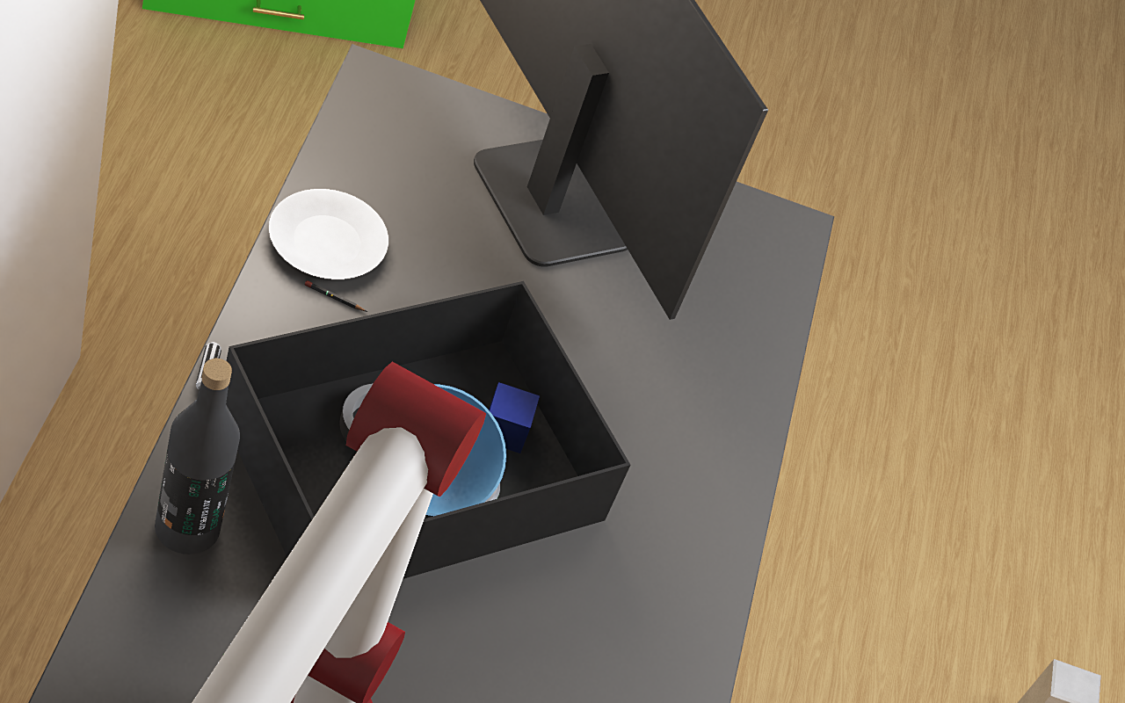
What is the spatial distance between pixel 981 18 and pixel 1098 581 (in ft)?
5.352

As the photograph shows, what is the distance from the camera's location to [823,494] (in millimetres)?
3909

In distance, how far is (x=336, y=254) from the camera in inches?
106.69

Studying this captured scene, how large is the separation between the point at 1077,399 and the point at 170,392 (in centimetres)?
186.2

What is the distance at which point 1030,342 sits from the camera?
14.148ft

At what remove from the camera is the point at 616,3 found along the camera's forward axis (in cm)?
260.3

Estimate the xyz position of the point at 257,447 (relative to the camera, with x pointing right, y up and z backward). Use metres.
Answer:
(-0.359, -0.114, -2.407)

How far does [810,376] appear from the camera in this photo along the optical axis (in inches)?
161.20

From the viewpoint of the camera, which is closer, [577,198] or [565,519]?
[565,519]

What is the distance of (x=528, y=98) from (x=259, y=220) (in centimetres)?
72.1

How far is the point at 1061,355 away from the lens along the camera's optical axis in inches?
169.69

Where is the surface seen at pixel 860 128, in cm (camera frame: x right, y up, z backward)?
(67.2, 50.3, -461.2)

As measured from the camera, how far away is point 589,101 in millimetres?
2681

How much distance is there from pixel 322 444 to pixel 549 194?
52.6cm

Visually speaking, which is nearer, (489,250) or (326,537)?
(326,537)

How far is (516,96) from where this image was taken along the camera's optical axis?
14.435ft

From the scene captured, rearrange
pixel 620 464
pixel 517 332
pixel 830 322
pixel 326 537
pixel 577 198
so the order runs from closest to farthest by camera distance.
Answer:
pixel 326 537, pixel 620 464, pixel 517 332, pixel 577 198, pixel 830 322
